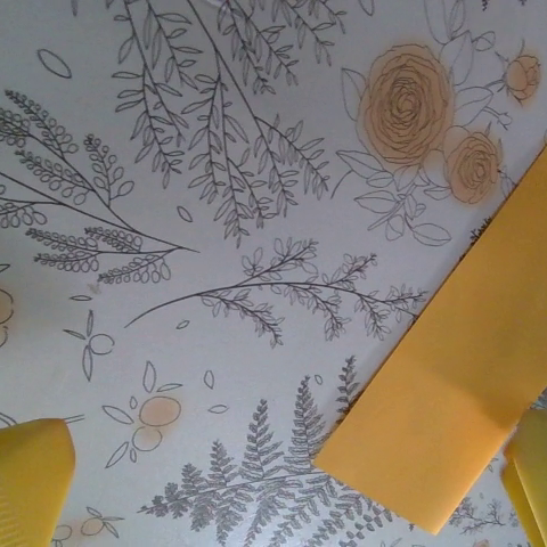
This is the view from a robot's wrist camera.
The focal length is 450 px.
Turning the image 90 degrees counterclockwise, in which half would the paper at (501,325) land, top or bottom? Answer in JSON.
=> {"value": "top"}
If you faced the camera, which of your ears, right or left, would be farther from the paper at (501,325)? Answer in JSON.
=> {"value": "right"}
